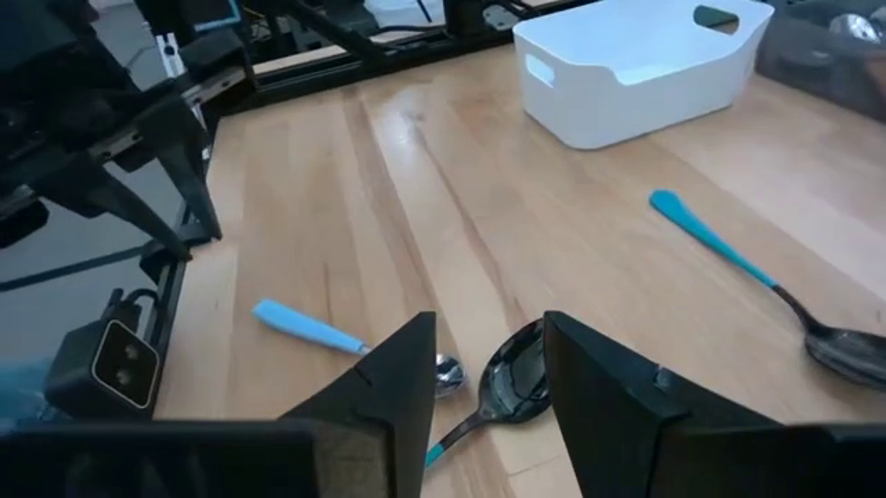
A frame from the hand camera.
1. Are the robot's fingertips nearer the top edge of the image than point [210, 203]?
no
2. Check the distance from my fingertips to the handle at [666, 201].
28.1 cm
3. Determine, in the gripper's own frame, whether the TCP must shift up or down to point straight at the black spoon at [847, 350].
down
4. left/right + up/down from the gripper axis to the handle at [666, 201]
15.5 cm to the right and 2.8 cm down
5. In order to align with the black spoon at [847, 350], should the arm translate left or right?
right
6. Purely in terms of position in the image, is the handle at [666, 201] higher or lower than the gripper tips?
higher
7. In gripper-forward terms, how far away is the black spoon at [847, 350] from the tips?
8.7 cm
